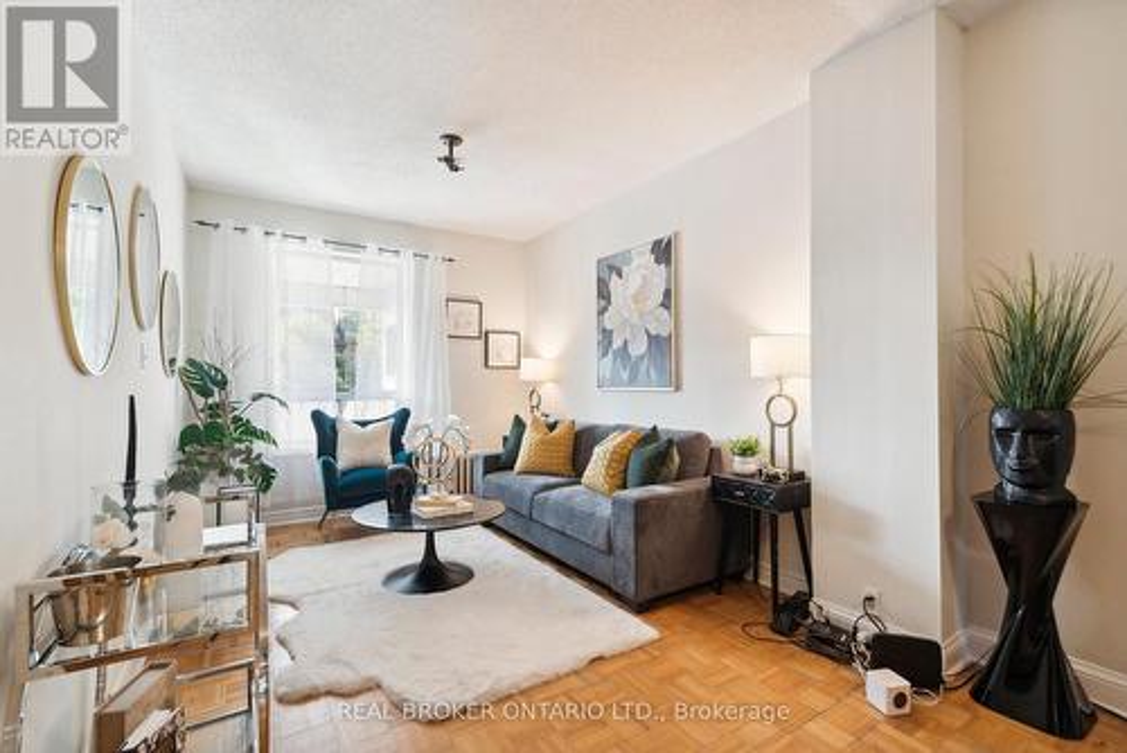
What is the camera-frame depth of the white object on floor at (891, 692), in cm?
173.2
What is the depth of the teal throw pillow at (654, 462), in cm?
294.9
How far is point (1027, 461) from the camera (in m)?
1.701
